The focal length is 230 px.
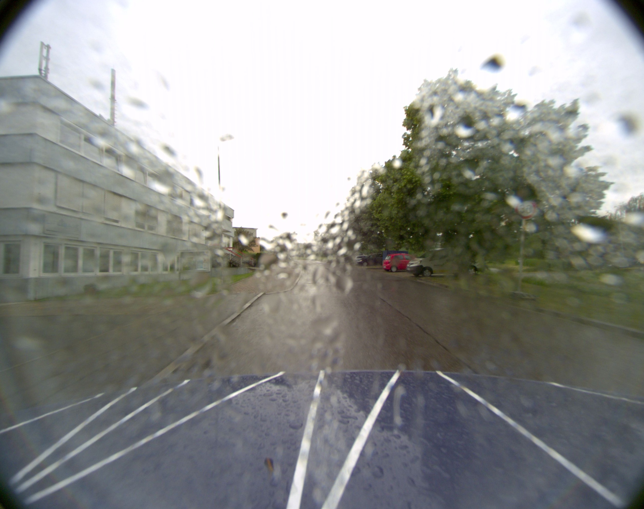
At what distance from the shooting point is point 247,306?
787 cm

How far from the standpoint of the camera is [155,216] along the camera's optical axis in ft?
57.2

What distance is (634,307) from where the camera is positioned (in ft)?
21.5

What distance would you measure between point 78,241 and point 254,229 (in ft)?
198

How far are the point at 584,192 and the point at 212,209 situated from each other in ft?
96.1

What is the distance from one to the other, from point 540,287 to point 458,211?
587 centimetres

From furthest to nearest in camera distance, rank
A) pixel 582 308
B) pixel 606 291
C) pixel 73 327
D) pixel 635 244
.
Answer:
pixel 635 244, pixel 606 291, pixel 582 308, pixel 73 327

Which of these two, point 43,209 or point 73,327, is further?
point 43,209

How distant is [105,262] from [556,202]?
23346mm

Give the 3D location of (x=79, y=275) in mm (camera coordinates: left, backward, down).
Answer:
(12836, -11928, 961)

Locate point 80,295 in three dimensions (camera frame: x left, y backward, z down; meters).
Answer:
(12.67, -11.80, 2.03)

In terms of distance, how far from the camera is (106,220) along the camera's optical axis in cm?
1486

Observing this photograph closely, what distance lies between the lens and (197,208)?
2347 centimetres

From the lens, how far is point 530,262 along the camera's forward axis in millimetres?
51422

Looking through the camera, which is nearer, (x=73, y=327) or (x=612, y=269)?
(x=73, y=327)

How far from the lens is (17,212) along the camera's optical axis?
9827mm

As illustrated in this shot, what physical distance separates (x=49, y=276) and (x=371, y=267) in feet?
78.6

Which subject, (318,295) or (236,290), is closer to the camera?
(318,295)

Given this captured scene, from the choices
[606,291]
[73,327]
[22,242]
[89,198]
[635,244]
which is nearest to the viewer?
[73,327]

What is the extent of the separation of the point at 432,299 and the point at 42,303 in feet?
55.8

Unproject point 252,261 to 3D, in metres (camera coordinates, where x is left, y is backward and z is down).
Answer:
(9.63, -30.80, 0.65)

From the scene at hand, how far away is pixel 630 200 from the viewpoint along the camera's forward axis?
124 ft

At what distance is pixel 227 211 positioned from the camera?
30621 millimetres
